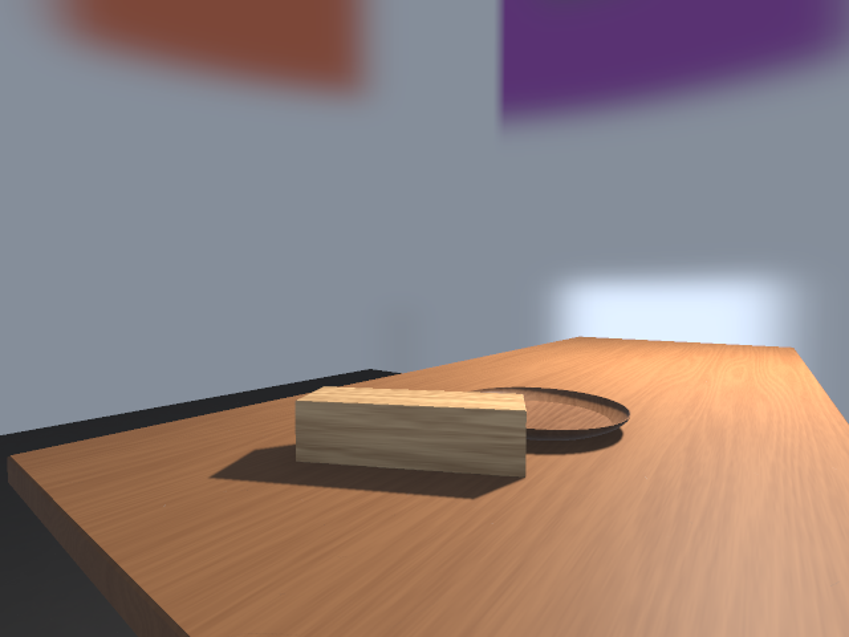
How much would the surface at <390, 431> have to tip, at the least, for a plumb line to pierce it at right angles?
90°.
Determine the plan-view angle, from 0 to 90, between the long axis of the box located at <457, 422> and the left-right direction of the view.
10°.
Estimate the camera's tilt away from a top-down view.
87°.
